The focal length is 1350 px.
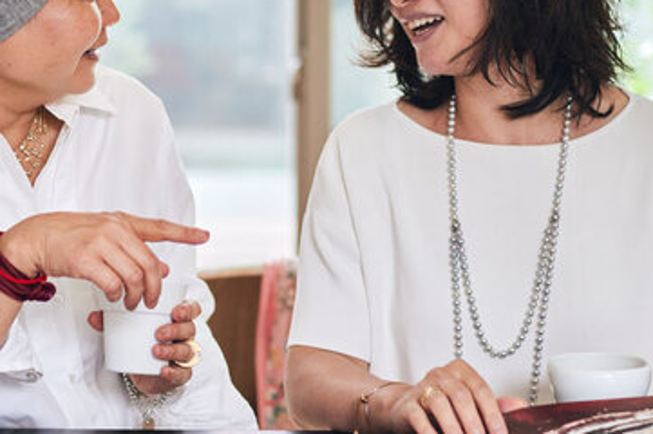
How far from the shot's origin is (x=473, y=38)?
1587mm

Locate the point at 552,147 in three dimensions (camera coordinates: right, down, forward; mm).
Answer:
(268, -83, 1603)

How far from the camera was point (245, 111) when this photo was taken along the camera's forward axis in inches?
128

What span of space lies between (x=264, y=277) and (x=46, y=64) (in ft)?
2.28

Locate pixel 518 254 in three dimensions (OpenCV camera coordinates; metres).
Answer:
(0.22, 0.04, 1.58)

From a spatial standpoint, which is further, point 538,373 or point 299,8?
point 299,8

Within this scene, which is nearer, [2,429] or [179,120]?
[2,429]

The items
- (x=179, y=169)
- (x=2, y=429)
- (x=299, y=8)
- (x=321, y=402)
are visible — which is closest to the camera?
(x=2, y=429)

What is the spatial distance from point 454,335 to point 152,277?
0.50m

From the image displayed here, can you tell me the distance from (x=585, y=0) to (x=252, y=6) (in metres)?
1.70

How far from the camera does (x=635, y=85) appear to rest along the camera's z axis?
3230 mm

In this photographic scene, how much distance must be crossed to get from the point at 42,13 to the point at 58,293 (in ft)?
1.04

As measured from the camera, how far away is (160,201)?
1.72 meters

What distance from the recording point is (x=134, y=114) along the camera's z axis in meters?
1.70

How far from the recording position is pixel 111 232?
121 cm

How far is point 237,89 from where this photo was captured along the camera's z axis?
3.25m

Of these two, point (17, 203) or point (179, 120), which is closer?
point (17, 203)

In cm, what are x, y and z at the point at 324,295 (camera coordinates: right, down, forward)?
(0, 9, 157)

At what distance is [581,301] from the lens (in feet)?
5.12

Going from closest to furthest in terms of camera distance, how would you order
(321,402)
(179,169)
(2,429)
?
1. (2,429)
2. (321,402)
3. (179,169)

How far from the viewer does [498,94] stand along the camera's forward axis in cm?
163

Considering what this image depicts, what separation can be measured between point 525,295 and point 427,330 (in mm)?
120

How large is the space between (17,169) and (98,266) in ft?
1.31
